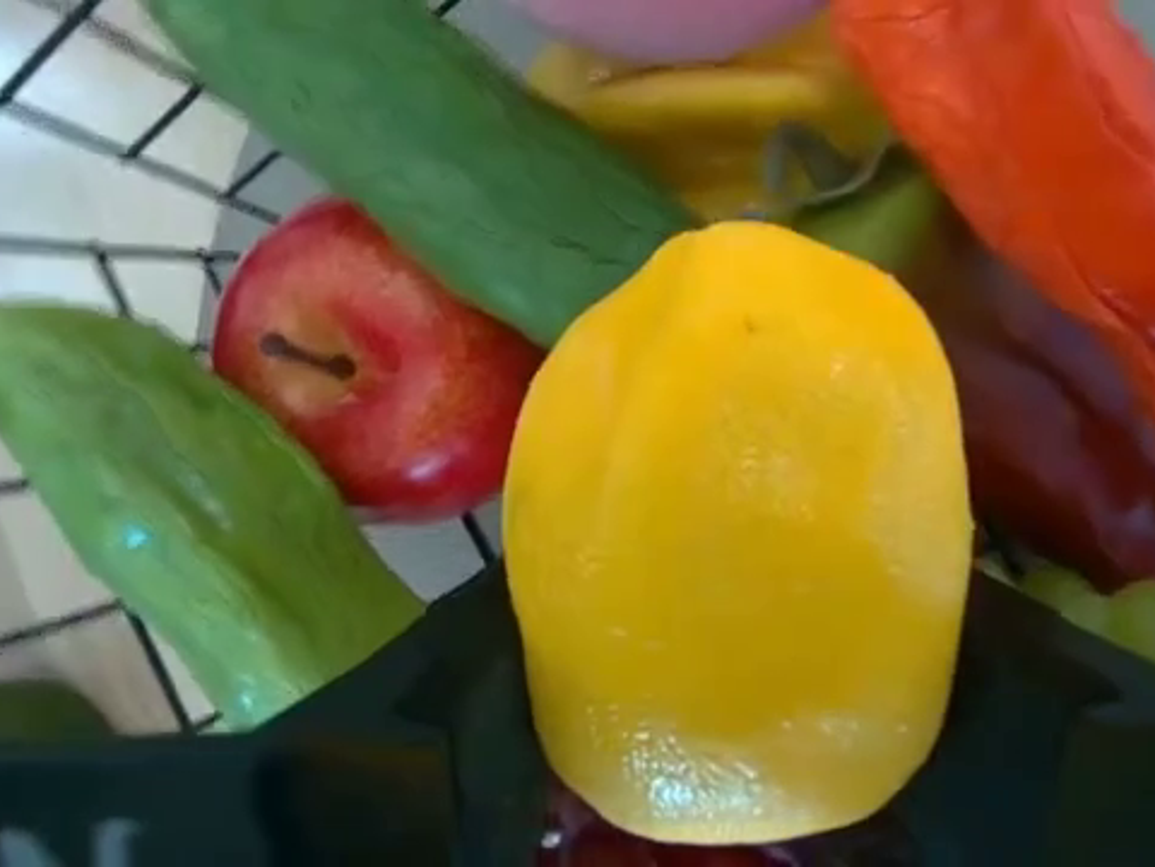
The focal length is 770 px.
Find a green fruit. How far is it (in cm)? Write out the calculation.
Location: (196, 506)
Edges: (72, 545), (243, 401)
Apparent size = √((243 − 72)² + (545 − 401)²) = 224 px
Real size ≈ 3.9 cm
Depth = focal length × real size / apparent size = 770 × 3.9 / 224 = 13.4 cm
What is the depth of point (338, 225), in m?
0.159
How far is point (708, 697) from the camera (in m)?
0.074
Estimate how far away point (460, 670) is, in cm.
6.5
